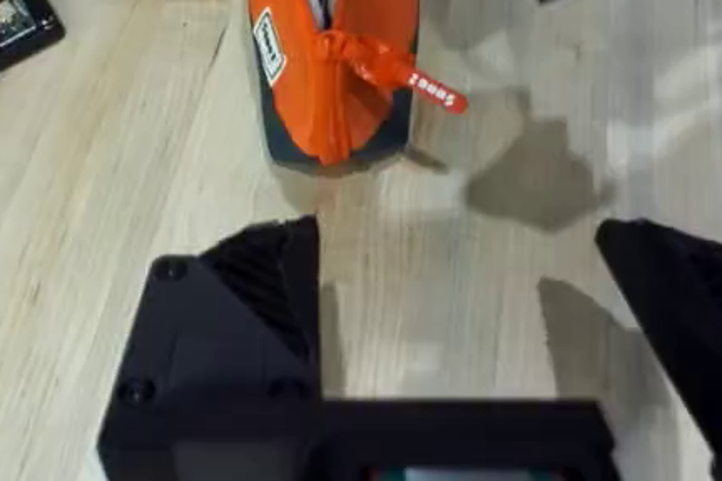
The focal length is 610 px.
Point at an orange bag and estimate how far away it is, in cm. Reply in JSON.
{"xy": [338, 74], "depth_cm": 26.4}
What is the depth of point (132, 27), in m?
0.39
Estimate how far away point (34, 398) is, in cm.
30.1
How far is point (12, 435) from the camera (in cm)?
29.5
